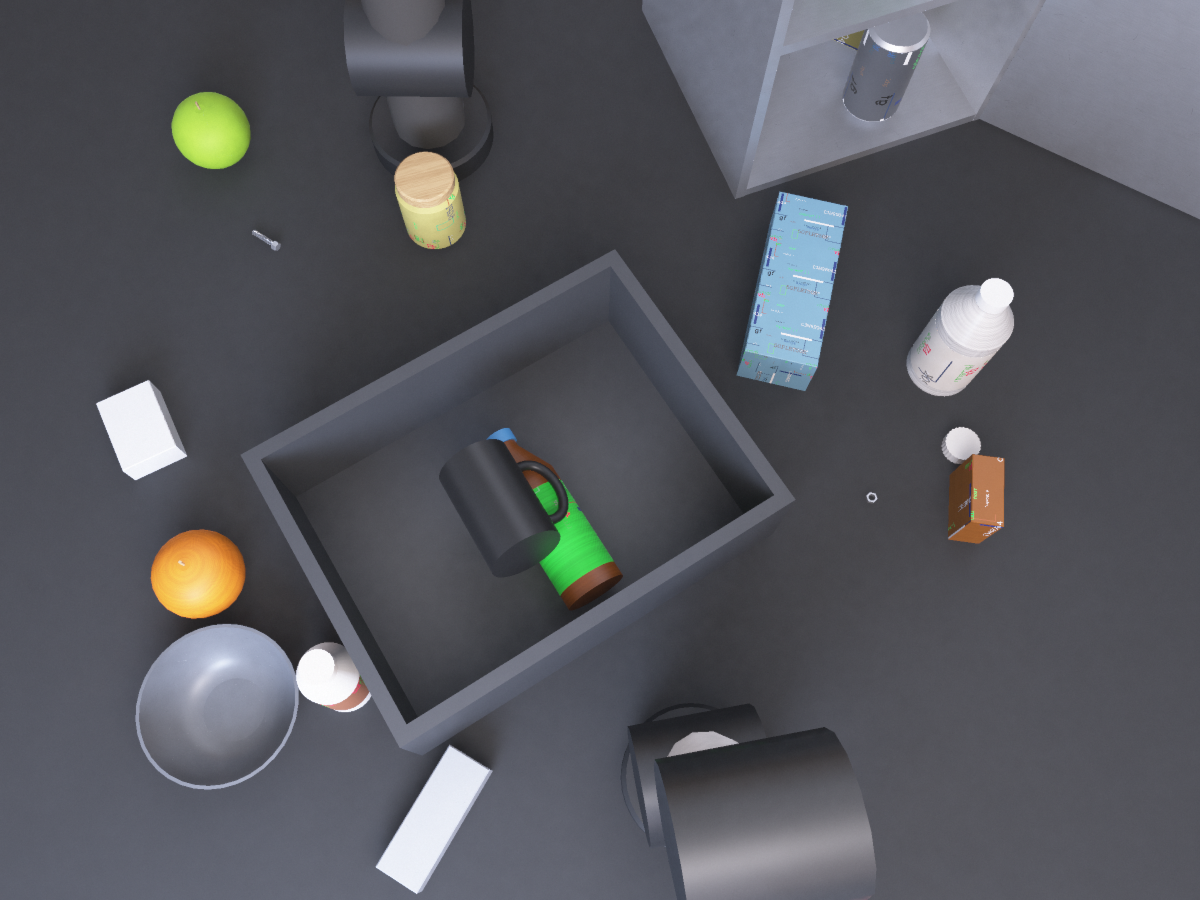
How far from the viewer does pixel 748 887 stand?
556mm

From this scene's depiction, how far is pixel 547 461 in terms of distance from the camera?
1.043 meters

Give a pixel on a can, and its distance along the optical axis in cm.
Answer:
[885, 67], 108.6 cm

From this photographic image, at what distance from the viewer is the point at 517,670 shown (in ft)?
2.812

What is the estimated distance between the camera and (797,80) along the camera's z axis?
46.98 inches

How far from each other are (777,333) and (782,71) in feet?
1.214

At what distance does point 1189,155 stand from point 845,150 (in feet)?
1.168

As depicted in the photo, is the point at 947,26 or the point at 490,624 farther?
the point at 947,26

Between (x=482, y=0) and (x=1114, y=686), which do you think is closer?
(x=1114, y=686)

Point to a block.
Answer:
(434, 819)

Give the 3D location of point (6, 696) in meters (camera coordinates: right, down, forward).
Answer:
(-0.560, 0.233, 0.962)

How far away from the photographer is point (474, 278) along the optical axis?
1115 millimetres

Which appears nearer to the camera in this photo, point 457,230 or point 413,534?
point 413,534

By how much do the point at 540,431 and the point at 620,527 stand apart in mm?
131

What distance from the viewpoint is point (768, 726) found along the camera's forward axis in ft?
3.151

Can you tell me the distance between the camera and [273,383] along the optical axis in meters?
1.072

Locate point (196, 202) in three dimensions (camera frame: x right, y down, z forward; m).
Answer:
(-0.453, -0.278, 1.144)

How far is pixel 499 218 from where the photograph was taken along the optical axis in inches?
44.92

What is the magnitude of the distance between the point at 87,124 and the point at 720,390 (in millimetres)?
790
